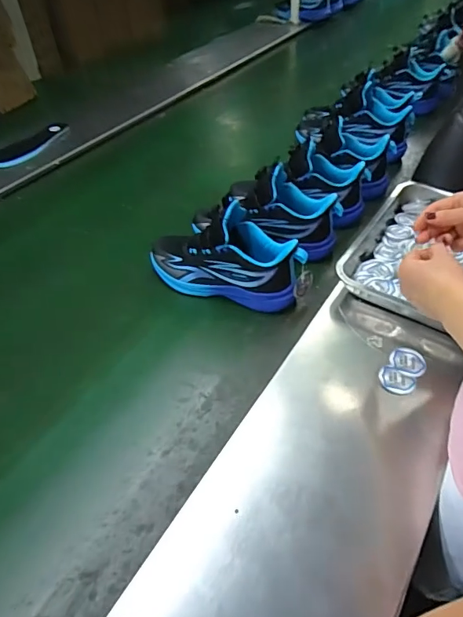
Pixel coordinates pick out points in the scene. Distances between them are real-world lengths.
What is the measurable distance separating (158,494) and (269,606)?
0.555 feet

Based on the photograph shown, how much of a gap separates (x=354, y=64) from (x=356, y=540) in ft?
5.689

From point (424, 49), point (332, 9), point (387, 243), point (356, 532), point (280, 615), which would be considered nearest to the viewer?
point (280, 615)

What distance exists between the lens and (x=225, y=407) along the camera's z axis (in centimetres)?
60.4

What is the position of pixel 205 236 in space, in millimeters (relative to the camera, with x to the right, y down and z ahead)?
(-42, -115, 706)

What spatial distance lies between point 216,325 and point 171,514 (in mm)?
304

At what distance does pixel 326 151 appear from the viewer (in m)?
0.865

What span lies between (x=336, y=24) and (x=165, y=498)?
6.171 feet

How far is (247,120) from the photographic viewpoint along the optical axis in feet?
7.408

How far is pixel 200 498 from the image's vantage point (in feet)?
1.639

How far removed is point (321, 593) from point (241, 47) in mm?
2149

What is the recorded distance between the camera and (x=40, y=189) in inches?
40.59

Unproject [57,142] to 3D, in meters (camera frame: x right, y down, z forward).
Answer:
(-0.450, -0.430, 1.137)

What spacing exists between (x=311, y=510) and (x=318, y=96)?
1924 millimetres

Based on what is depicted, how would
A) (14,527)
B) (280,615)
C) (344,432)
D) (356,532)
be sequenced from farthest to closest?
(14,527)
(344,432)
(356,532)
(280,615)

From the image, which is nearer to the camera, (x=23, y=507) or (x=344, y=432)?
(x=344, y=432)

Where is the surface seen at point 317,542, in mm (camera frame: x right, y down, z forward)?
(93, 253, 476)

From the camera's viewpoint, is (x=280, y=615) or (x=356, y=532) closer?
(x=280, y=615)

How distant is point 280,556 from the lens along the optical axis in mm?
464

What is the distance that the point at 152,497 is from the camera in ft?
1.713

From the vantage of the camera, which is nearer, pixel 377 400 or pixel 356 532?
pixel 356 532

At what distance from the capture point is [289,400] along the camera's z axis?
1.902 ft

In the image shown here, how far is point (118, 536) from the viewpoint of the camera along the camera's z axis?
1.617 ft
